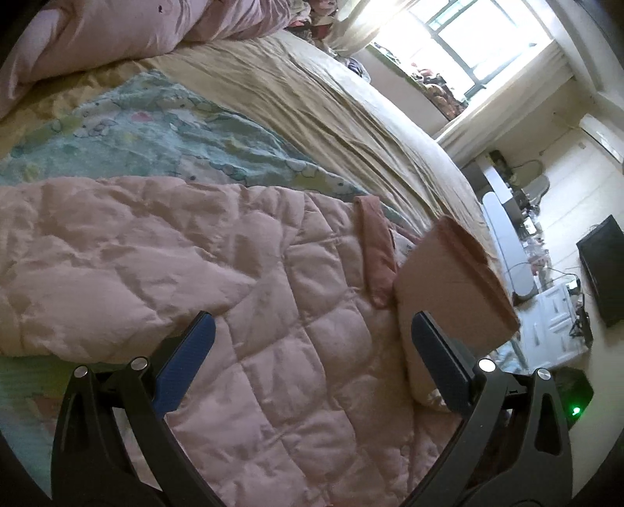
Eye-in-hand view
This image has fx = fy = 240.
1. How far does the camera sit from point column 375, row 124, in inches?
27.2 inches.
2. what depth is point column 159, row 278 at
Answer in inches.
5.5 inches.
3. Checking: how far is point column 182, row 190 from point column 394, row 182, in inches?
18.9 inches.
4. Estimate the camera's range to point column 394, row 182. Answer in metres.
0.537 metres.
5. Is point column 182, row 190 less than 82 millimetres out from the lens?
No.
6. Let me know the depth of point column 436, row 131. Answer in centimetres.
217.2 centimetres.
